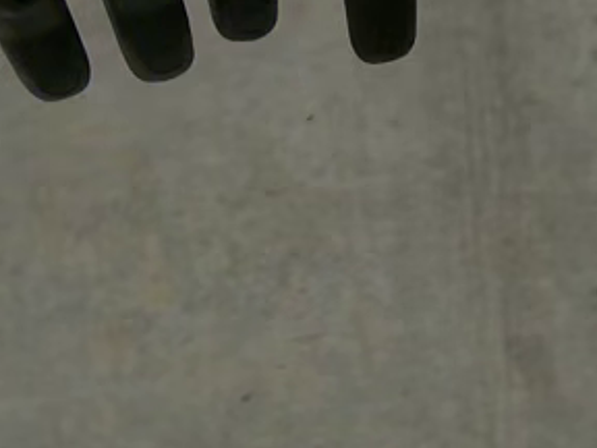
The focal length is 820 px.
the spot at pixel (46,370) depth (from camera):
0.64 metres
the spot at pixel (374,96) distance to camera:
0.66 metres
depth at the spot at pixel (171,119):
0.65 metres
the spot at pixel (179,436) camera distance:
0.65 metres
